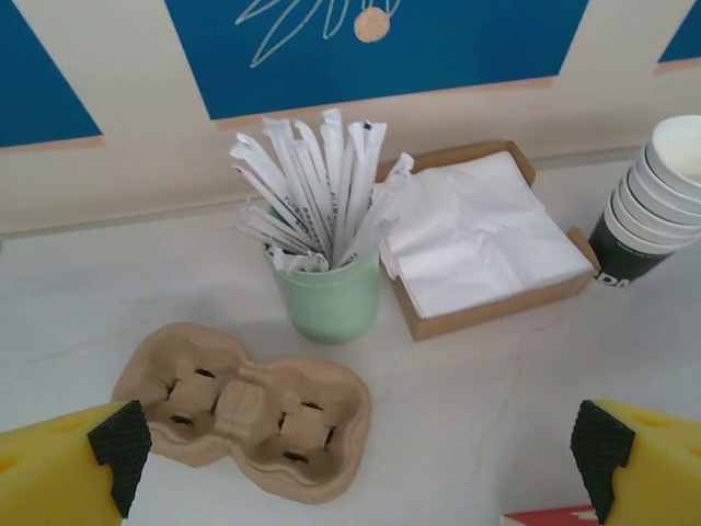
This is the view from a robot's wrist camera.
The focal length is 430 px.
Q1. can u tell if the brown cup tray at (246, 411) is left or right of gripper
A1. The answer is left.

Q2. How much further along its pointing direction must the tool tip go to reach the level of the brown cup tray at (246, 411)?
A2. That'd be 0.196 metres.

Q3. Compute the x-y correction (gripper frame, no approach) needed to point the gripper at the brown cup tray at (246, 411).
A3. Move the gripper 0.089 metres left and 0.192 metres down.

